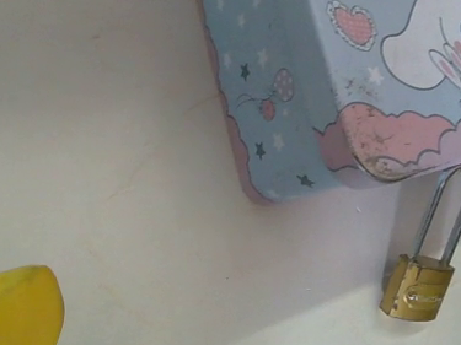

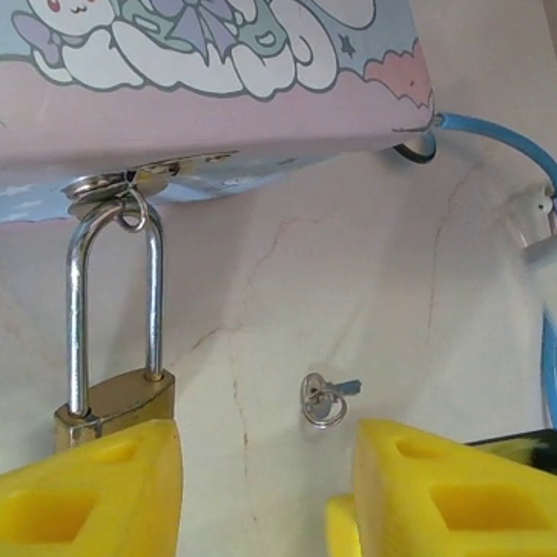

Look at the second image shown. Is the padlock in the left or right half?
left
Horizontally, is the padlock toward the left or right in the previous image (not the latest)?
right
